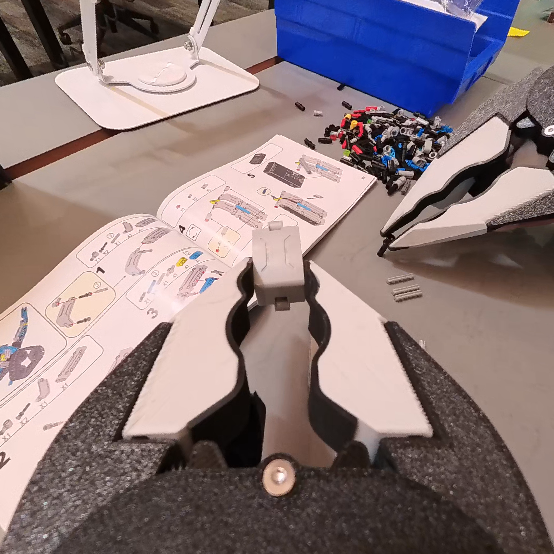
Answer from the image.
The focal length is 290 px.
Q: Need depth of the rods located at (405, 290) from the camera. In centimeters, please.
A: 22.7 centimeters
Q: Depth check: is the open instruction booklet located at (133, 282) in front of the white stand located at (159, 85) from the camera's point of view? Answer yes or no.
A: Yes
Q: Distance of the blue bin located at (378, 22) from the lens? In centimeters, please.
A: 36.3 centimeters
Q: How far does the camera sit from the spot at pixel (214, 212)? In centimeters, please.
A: 24.8 centimeters
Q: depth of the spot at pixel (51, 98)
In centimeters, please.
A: 36.3 centimeters
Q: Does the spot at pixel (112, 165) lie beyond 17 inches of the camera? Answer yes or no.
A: No
